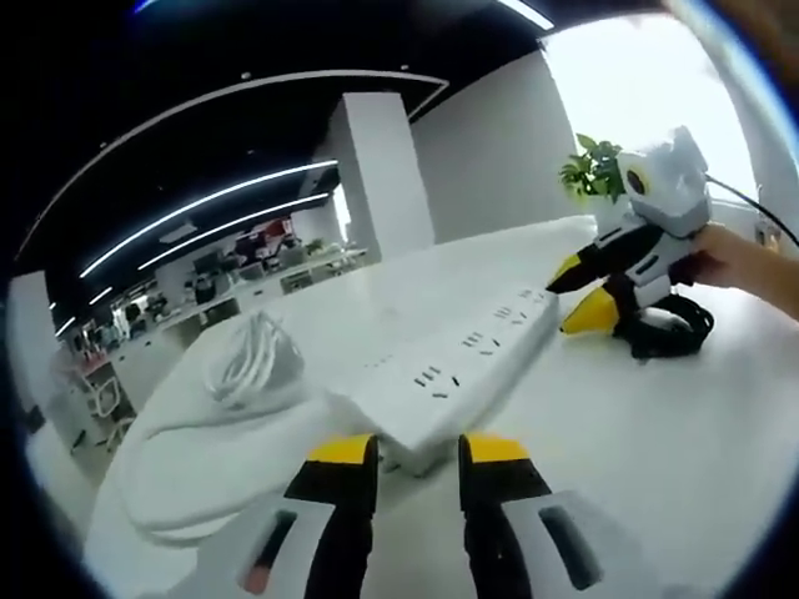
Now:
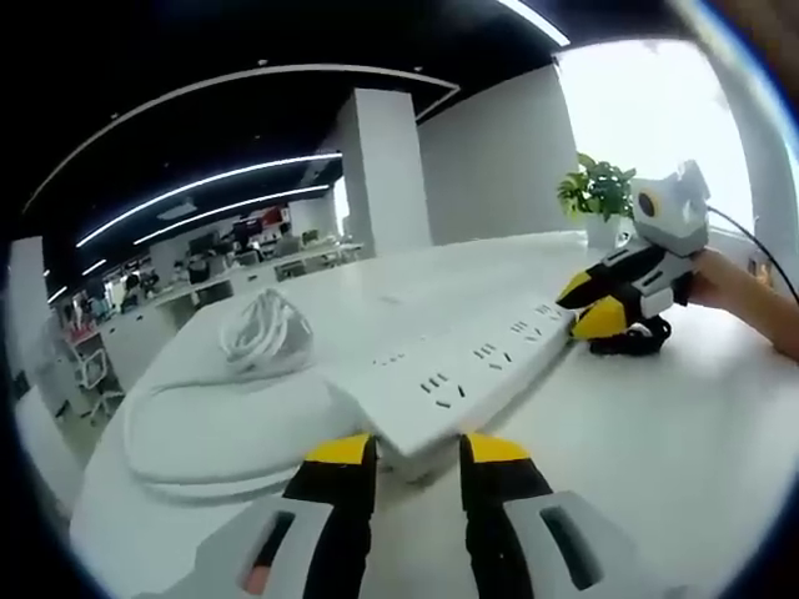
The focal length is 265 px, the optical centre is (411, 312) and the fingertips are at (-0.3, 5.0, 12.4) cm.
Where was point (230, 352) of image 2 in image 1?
[215, 390]
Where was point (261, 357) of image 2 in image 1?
[249, 391]
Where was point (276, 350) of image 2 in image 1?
[264, 382]
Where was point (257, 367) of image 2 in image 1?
[246, 404]
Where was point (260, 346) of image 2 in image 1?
[246, 380]
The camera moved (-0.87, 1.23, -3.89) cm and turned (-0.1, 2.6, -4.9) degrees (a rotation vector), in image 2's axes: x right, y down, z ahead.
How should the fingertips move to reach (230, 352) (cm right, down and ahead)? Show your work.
Match in image 1: (215, 390)
Lens distortion: too large to triangulate
Estimated depth ≈ 21.3 cm
Right of the camera ≈ -17.7 cm
Down from the camera ≈ 3.9 cm
From the fingertips = (right, down, depth) − fingertips = (-17.7, 3.9, 21.3) − (-0.3, 5.0, 12.4) = (-17.4, -1.1, 8.9) cm
Is that point where the fingertips would close? no
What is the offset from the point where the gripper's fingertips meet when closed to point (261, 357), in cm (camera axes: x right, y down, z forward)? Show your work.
Match in image 1: (249, 391)
Lens distortion: too large to triangulate
Estimated depth ≈ 21.5 cm
Right of the camera ≈ -13.9 cm
Down from the camera ≈ 4.1 cm
From the fingertips = (right, down, depth) − fingertips = (-13.9, 4.1, 21.5) − (-0.3, 5.0, 12.4) = (-13.6, -0.9, 9.1) cm
Is that point where the fingertips would close? no
